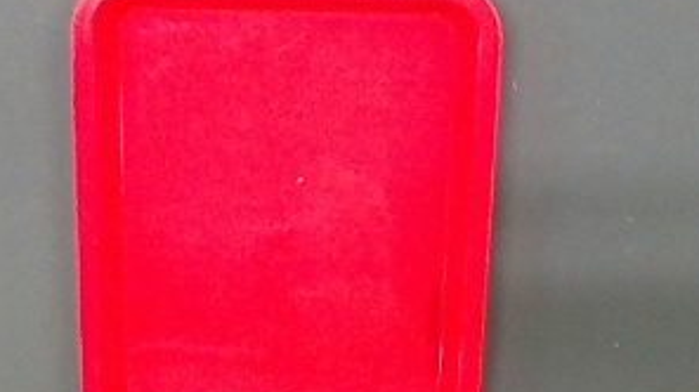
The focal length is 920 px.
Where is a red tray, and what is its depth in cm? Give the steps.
Pixel: (286, 133)
Endpoints: (78, 223), (488, 230)
Apparent size = sqrt((488 - 78)^2 + (230 - 223)^2) = 410 px
Actual size: about 26.7 cm
Distance from the camera = focal length * actual size / apparent size = 920 * 26.7 / 410 = 59.9 cm
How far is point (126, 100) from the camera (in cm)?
60.3
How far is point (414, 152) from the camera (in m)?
0.593
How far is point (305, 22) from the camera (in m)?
0.584
